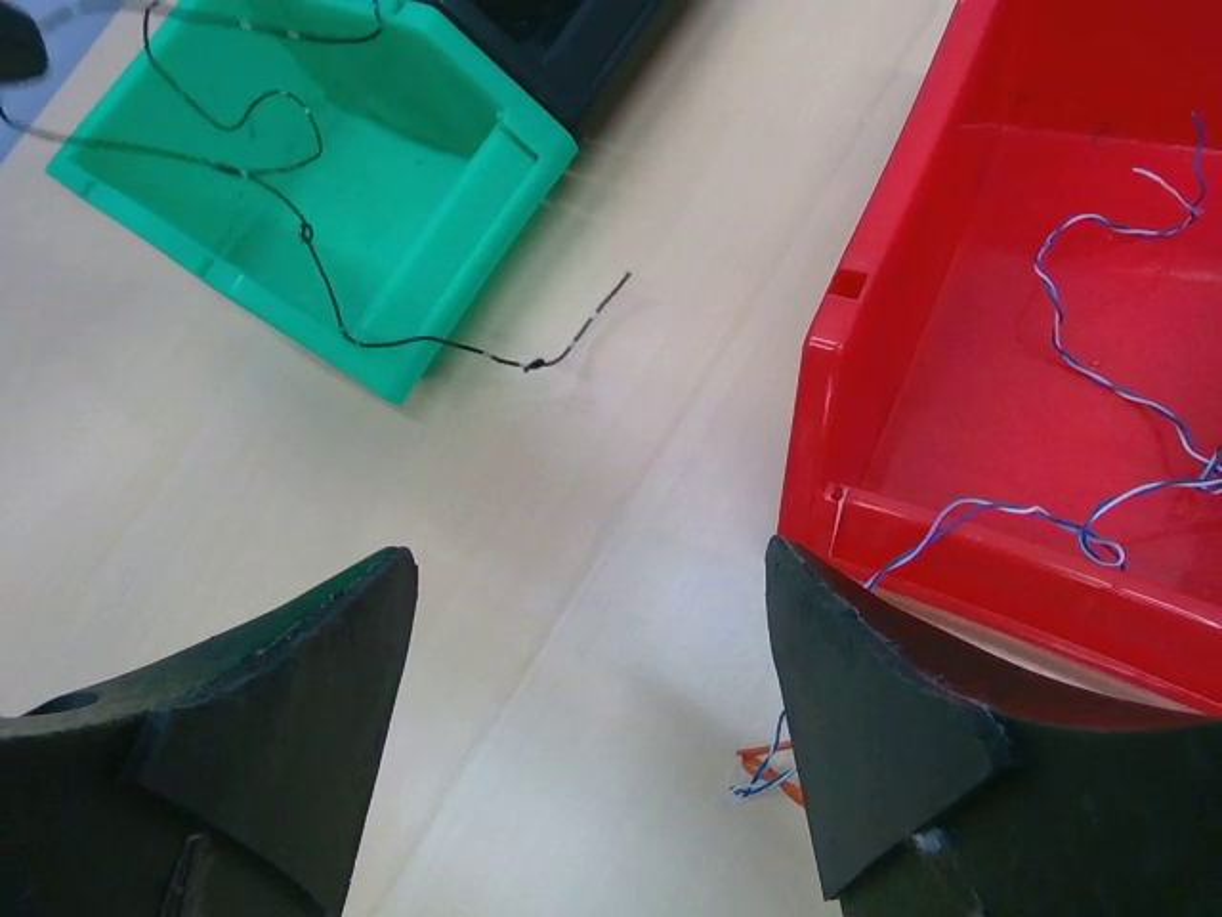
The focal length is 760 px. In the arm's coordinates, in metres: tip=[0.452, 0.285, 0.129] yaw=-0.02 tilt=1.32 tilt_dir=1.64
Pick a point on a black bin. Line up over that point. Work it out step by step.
Black bin: at (562, 48)
Going straight down, the gripper lands at: (702, 649)
Gap right in the picture ≈ -0.023 m
Gap up in the picture ≈ 0.200 m
Picture right, in the arm's axes = (cos(yaw), sin(yaw)) = (cos(-0.02), sin(-0.02)) = (1.000, -0.020)
Picture up, in the arm's axes = (-sin(yaw), cos(yaw)) = (0.020, 1.000)
Move = gap right × picture right + gap up × picture up = -0.023 × (1.000, -0.020) + 0.200 × (0.020, 1.000) = (-0.019, 0.200) m
New position = tip + move = (0.452, 0.285) + (-0.019, 0.200) = (0.433, 0.485) m
Distance to move = √((-0.019)² + 0.200²) = 0.201 m
Lined up to begin with (within 0.02 m)? 0.201 ≥ 0.02, so no
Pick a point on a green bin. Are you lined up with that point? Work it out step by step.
Green bin: at (440, 161)
Going straight down, the gripper lands at: (702, 649)
Gap right in the picture ≈ -0.104 m
Gap up in the picture ≈ 0.223 m
Picture right, in the arm's axes = (cos(yaw), sin(yaw)) = (cos(-0.02), sin(-0.02)) = (1.000, -0.020)
Picture up, in the arm's axes = (-sin(yaw), cos(yaw)) = (0.020, 1.000)
Move = gap right × picture right + gap up × picture up = -0.104 × (1.000, -0.020) + 0.223 × (0.020, 1.000) = (-0.100, 0.225) m
New position = tip + move = (0.452, 0.285) + (-0.100, 0.225) = (0.352, 0.510) m
Distance to move = √((-0.100)² + 0.225²) = 0.246 m
Lined up (within 0.02 m)? 0.246 ≥ 0.02, so no
